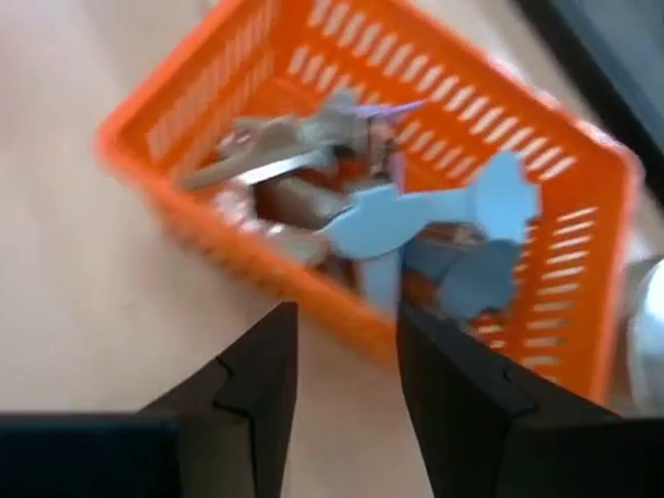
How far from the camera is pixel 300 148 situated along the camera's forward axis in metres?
0.154

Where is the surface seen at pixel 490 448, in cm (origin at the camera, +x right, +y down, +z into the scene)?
(2.2, 2.8, 6.4)

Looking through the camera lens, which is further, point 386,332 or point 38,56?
point 38,56

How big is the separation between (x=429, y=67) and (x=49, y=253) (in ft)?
0.519

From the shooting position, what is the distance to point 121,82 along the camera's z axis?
0.175m

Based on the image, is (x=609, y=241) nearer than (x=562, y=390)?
No

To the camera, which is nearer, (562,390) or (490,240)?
(562,390)

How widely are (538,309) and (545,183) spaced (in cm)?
5.9

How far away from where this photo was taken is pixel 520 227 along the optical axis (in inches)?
6.42

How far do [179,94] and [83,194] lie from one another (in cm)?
5.9

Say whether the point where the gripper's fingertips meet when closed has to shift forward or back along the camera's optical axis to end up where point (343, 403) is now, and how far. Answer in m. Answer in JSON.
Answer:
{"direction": "forward", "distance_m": 0.056}

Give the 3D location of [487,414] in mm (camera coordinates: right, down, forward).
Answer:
(22, 24, 65)

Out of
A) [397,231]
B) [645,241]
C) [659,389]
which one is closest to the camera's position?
[397,231]

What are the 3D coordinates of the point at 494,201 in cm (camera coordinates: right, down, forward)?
(5.7, -1.7, 16.2)

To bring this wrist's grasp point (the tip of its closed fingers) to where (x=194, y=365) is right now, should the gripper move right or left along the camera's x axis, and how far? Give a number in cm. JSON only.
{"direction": "left", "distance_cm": 5.2}

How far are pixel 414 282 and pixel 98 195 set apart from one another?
0.119 meters

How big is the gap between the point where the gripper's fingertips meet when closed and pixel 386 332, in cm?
2.3

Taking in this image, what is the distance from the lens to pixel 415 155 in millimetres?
206

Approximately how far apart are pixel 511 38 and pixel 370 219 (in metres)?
0.199

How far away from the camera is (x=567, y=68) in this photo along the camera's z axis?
11.10 inches

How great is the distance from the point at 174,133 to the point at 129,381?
0.264 feet

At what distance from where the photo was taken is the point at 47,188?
5.99 inches

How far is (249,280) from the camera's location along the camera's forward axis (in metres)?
0.164

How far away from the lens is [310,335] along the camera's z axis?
0.557 feet

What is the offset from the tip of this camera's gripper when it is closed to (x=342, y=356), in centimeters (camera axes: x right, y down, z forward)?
(-0.2, 2.2, 6.2)

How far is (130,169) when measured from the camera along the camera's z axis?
0.111m

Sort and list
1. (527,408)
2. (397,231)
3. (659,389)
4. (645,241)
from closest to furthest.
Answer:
1. (527,408)
2. (397,231)
3. (659,389)
4. (645,241)
